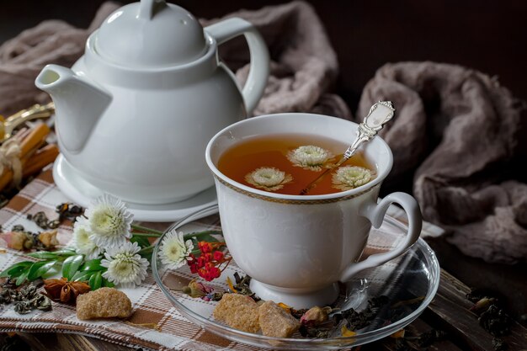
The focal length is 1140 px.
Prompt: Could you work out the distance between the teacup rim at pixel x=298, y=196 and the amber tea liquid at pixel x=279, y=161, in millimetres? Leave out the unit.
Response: 61

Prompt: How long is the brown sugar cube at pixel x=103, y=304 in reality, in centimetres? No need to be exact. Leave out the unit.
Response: 3

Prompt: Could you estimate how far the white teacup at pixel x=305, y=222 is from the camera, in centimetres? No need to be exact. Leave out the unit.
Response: 55

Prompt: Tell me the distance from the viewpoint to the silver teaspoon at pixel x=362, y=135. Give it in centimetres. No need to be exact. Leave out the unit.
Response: 59

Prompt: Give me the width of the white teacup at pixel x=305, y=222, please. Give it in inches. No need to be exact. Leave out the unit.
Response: 4

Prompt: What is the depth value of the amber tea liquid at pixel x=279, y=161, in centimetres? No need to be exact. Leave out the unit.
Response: 59

